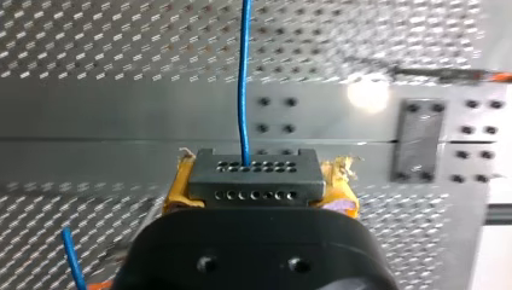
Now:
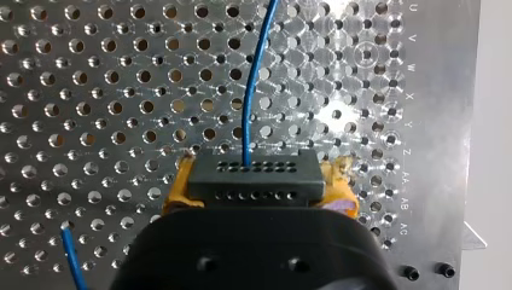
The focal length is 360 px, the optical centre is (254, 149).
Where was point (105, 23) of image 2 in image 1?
out of view
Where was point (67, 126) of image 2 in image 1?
out of view
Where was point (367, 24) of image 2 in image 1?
out of view
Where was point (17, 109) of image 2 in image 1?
out of view
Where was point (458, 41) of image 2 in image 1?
out of view
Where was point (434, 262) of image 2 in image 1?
[488, 100]
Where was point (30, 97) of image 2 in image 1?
out of view
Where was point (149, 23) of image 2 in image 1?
out of view
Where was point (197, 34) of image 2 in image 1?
out of view
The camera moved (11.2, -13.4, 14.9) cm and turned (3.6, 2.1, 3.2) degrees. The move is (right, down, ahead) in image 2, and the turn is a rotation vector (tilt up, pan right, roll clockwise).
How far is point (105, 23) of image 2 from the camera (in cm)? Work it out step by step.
In image 1: out of view, so can't triangulate
Depth by eye ≈ 23.1 cm
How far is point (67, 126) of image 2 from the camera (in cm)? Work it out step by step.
In image 1: out of view, so can't triangulate
Depth by eye ≈ 24.0 cm
